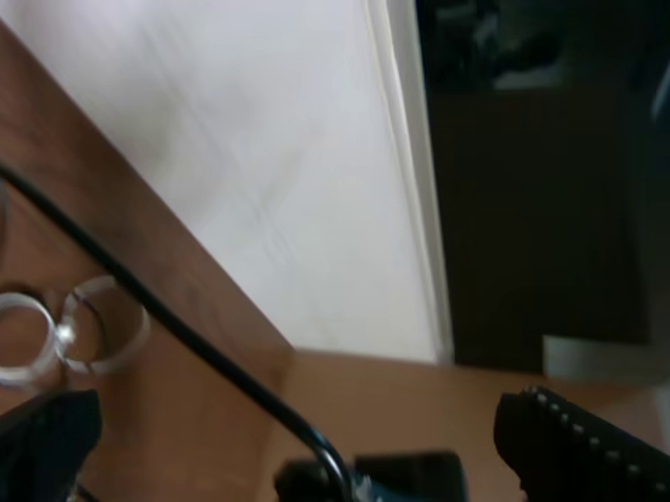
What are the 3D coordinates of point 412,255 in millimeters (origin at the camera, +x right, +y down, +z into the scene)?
(110, 7, 663)

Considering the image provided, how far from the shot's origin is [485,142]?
556 millimetres

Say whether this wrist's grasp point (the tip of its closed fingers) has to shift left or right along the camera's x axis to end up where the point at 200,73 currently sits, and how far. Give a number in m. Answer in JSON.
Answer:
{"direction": "left", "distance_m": 0.123}

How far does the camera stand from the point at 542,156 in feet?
1.848

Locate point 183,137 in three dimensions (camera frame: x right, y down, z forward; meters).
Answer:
(-0.178, -0.133, 0.520)

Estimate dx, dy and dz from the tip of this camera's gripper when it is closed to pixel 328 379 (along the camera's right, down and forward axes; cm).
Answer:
(-0.9, 27.6, 99.5)

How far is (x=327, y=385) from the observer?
1.084 meters

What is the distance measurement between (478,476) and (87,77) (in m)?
0.935

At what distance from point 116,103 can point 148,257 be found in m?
0.225

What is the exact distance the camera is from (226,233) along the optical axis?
0.704 m

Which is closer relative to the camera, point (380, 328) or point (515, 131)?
point (515, 131)

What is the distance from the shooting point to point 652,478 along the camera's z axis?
0.211ft

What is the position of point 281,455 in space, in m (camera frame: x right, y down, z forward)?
(-0.124, 0.467, 1.024)

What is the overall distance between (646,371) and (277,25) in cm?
95.0

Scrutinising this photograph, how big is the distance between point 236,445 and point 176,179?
22.56 inches

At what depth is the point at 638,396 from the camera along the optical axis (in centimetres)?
91.3

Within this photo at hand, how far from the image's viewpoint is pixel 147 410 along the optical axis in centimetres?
63.8

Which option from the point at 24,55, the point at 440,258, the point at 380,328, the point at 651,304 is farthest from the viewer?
the point at 380,328

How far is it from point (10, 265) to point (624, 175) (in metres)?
0.698

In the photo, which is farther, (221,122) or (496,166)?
(496,166)

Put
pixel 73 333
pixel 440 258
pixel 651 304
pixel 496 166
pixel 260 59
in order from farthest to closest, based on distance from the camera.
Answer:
pixel 651 304 > pixel 440 258 > pixel 496 166 > pixel 73 333 > pixel 260 59

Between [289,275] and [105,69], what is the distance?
446 millimetres

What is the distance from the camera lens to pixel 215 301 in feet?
2.632

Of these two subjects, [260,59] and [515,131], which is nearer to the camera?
[260,59]

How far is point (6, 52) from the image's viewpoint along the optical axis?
41.8cm

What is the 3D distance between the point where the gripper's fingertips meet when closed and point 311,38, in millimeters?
356

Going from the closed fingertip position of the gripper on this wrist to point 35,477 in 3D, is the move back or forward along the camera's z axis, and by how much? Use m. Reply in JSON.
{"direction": "back", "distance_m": 0.018}
